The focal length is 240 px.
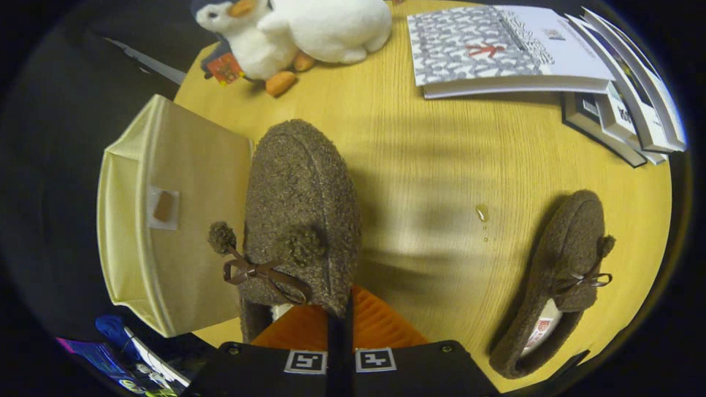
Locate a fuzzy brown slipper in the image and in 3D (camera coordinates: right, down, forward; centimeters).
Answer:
(301, 213), at (-2.6, 0.9, 11.9)

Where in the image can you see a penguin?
[246, 31]

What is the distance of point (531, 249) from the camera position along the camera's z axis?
209 millimetres

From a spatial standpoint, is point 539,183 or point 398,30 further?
point 398,30

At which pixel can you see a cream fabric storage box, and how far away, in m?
(158, 213), 0.157 m

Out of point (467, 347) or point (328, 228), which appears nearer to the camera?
point (328, 228)

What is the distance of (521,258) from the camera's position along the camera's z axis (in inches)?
8.31

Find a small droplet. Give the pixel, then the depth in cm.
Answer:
(482,213), 23.2 cm

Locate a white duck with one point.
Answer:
(326,12)

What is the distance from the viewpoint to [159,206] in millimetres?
159

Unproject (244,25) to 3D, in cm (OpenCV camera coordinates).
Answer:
(-13.4, -25.1, 20.1)

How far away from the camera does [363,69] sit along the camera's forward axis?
29.5 cm

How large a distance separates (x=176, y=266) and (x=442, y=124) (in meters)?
0.325

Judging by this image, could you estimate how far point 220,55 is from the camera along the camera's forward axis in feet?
0.769

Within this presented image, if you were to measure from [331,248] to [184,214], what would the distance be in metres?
0.166

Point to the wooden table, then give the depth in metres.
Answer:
(436, 162), 0.254 metres

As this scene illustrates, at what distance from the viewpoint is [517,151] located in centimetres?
22.7

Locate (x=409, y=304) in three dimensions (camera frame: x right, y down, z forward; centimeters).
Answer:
(6.4, 13.6, 24.0)

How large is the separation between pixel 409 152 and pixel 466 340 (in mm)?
267

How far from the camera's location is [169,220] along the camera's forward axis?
0.167 m

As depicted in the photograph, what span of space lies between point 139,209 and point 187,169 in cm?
7.7

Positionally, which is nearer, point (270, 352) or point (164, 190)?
point (270, 352)

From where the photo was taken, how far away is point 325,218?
11.3 cm
